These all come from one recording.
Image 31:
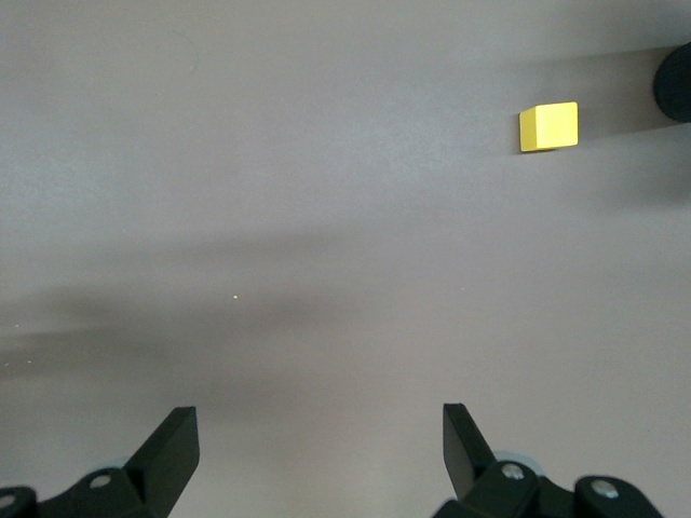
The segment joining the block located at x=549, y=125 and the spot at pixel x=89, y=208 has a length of 59.6 centimeters.
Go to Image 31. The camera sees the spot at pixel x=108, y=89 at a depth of 53.1 centimeters.
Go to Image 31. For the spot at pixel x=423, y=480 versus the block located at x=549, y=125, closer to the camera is the block located at x=549, y=125.
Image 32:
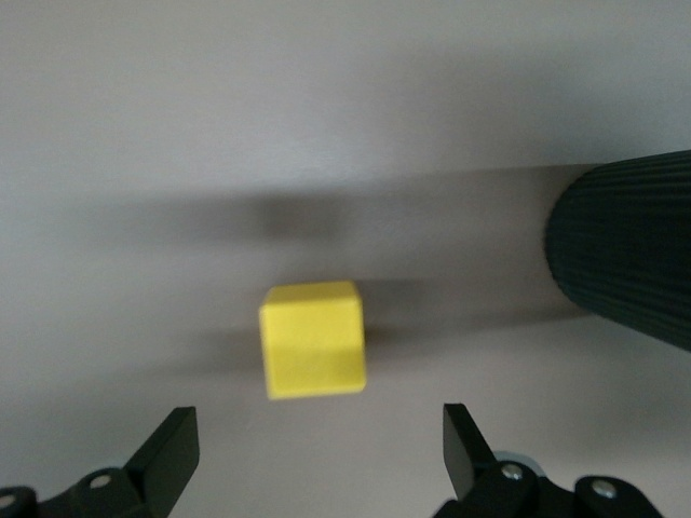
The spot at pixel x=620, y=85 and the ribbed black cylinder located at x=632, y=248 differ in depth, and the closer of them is the ribbed black cylinder located at x=632, y=248.
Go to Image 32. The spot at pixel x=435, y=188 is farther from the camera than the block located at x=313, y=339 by 4.2 centimeters.
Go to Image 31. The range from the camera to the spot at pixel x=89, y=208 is 55.7 centimeters.
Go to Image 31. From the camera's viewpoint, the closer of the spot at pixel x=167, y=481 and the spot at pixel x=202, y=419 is the spot at pixel x=167, y=481.
